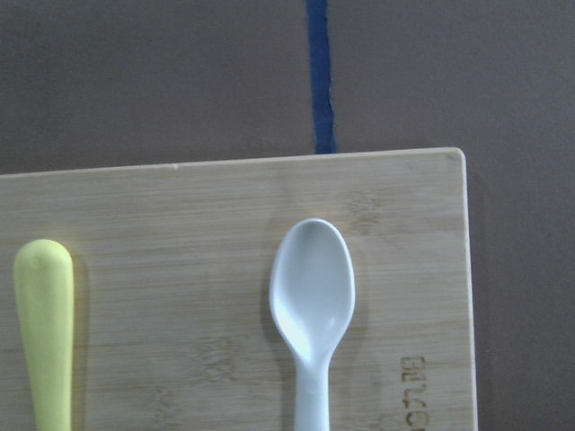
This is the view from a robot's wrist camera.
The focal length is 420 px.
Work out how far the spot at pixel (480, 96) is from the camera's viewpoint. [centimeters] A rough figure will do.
Around 19 centimeters.
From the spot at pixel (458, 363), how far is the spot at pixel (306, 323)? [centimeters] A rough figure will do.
roughly 6 centimeters
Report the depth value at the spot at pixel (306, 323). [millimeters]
161 millimeters from the camera.
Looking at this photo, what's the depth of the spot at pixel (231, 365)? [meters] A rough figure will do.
0.17 meters.
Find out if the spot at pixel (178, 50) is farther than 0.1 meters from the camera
Yes.
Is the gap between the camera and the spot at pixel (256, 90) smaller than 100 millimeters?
No.
